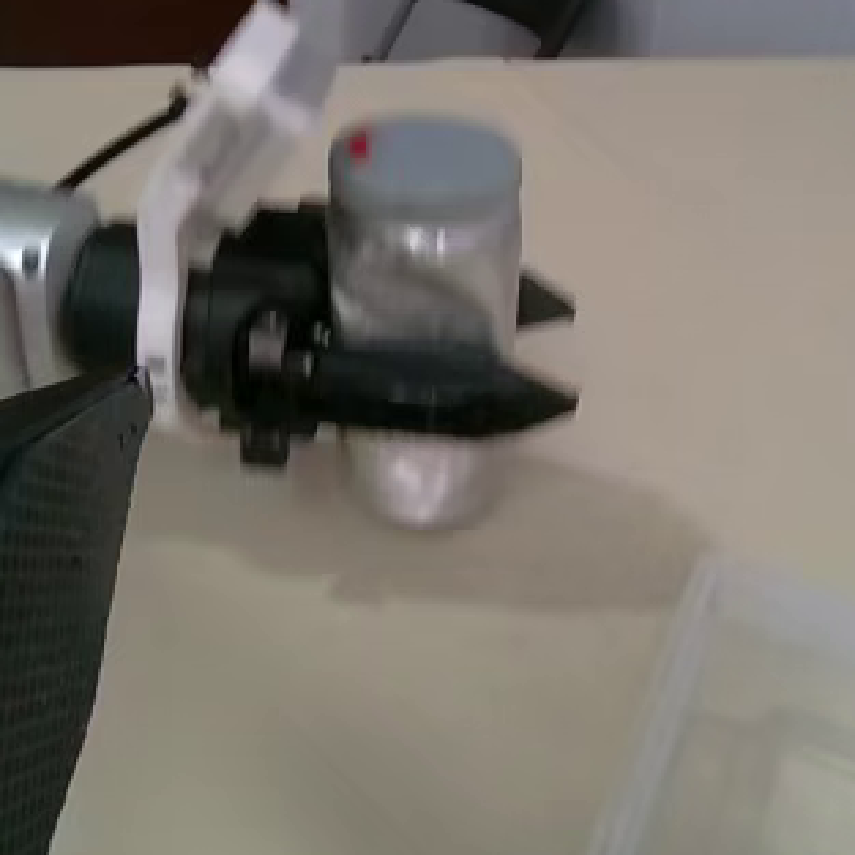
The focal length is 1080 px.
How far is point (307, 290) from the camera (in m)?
0.284
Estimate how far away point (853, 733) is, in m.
0.279
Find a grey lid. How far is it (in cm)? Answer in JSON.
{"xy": [408, 162], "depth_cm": 28.3}
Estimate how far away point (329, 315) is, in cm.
28.9
